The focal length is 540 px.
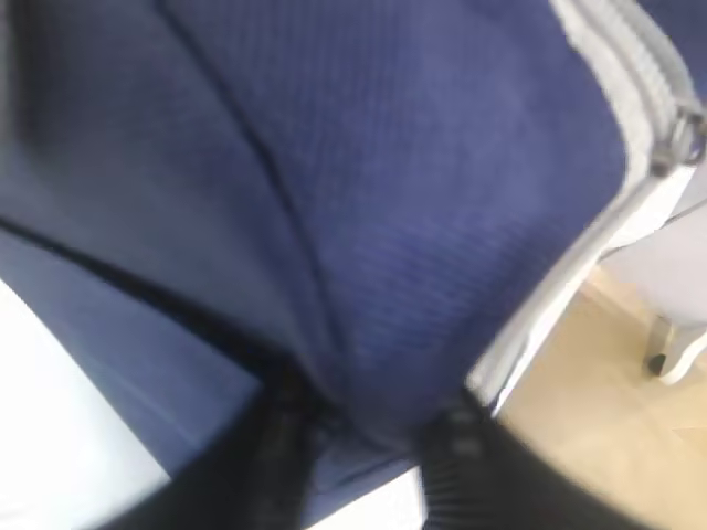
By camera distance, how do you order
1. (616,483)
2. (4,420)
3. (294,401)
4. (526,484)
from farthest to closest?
1. (616,483)
2. (4,420)
3. (294,401)
4. (526,484)

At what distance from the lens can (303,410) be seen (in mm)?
90

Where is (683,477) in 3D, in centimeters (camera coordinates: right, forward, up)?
(69.5, 115.4, -48.6)

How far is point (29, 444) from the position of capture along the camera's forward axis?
21.9 centimetres

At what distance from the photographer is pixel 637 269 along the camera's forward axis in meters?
1.170

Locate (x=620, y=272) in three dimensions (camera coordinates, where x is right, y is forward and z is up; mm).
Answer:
(584, 1200, -55)

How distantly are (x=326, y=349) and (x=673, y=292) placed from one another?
1.272 meters

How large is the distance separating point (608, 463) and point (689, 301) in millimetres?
386

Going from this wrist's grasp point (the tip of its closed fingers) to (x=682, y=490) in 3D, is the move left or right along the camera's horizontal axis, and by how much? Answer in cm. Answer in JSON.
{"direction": "right", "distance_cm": 68.4}

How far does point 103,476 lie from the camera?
222 millimetres

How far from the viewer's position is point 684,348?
1169mm

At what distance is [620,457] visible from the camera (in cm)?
112.4

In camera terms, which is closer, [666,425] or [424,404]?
[424,404]

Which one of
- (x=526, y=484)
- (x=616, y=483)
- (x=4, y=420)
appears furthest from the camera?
(x=616, y=483)

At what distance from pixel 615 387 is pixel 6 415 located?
1.220m

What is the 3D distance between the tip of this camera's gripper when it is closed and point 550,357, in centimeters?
113.9

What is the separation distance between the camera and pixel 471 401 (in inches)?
3.69

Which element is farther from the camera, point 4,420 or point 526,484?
point 4,420

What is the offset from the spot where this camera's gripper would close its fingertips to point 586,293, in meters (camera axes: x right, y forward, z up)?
(0.534, 1.142, -0.071)

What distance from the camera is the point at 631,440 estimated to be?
45.18 inches

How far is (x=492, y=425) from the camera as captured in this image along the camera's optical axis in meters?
0.086

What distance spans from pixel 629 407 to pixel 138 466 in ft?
3.915

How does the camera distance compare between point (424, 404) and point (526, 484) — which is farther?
point (424, 404)

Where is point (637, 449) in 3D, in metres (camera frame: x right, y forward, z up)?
(0.593, 1.144, -0.423)

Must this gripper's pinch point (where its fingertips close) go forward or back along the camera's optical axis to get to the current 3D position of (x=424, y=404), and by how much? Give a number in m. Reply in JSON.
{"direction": "back", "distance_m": 0.026}

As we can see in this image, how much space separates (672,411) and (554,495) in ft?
4.466

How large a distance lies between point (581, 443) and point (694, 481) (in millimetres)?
286
